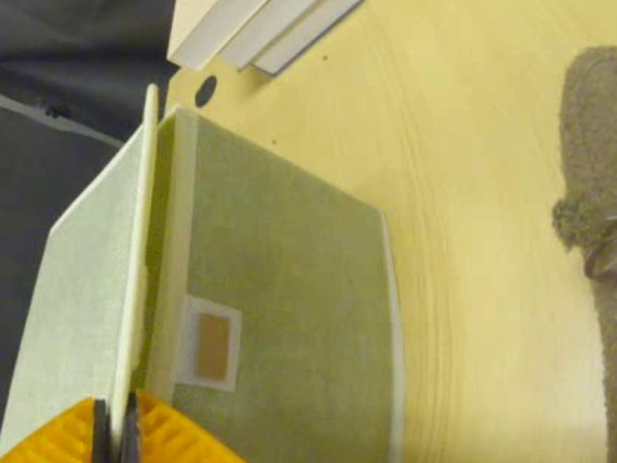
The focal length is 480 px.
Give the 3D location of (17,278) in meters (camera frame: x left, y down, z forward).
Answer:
(0.580, 0.119, 0.849)

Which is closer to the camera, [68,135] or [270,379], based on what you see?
[270,379]

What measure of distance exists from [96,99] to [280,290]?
91.9cm

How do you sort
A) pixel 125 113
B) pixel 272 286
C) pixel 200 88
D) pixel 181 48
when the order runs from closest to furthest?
pixel 272 286 < pixel 181 48 < pixel 200 88 < pixel 125 113

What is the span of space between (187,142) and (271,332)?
0.11 meters

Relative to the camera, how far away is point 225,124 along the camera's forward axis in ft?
2.01

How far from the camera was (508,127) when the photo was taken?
286 mm

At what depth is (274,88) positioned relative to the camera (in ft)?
1.80

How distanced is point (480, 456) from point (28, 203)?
967mm

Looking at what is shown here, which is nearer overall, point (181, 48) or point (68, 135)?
point (181, 48)

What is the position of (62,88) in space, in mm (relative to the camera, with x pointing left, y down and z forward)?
(513, -365, 911)

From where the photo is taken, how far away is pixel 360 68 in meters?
0.43

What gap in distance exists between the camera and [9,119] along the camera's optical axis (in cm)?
87.3

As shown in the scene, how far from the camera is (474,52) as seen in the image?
32.4 cm

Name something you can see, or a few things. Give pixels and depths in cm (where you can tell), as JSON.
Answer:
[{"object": "wooden table", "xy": [478, 105], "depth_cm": 31.1}, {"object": "lid", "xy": [82, 281]}]

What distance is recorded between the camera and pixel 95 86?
2.997ft

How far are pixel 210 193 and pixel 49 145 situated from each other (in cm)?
89.0

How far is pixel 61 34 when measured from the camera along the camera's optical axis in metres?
0.78
